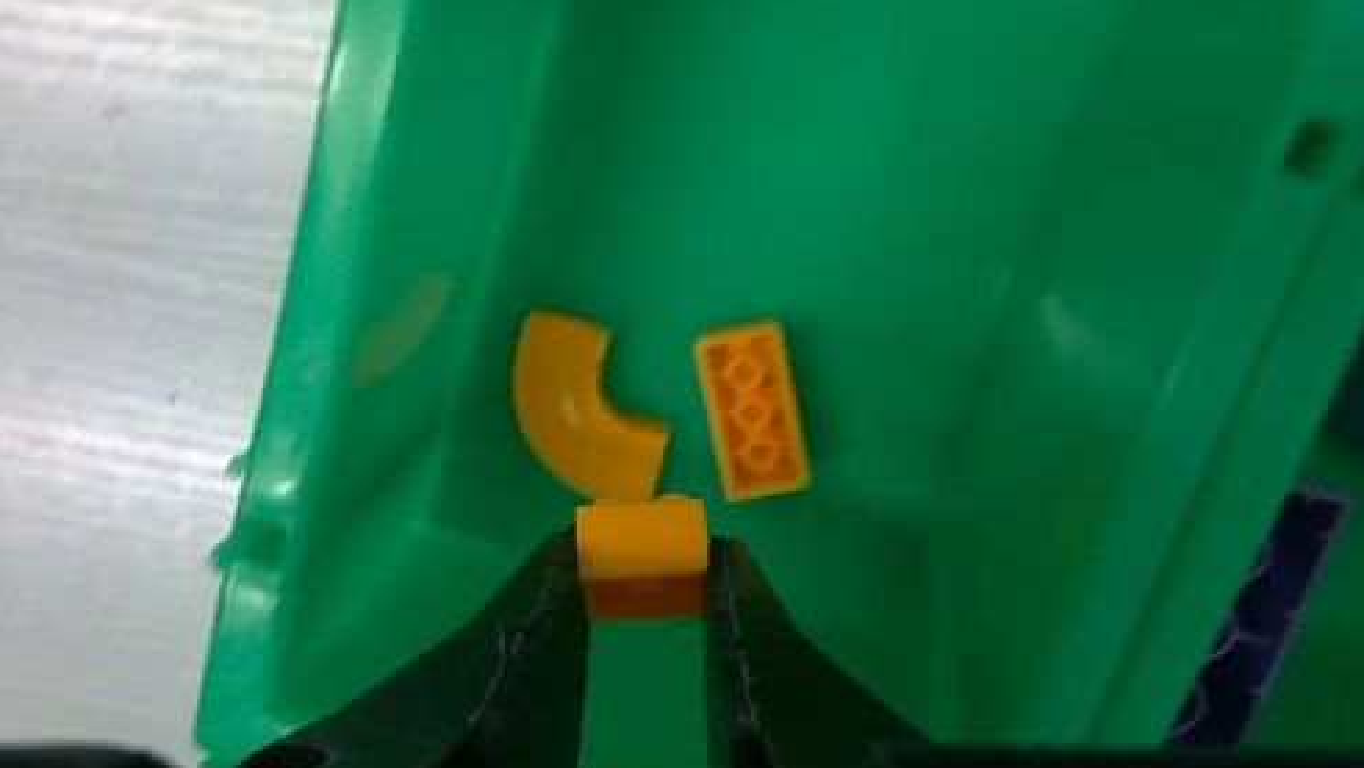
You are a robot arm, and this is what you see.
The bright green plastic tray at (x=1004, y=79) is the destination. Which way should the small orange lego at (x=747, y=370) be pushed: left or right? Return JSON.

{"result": "right"}

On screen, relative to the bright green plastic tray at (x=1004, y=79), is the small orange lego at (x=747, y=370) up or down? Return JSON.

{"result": "down"}

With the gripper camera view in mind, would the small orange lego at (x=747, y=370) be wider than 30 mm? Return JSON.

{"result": false}

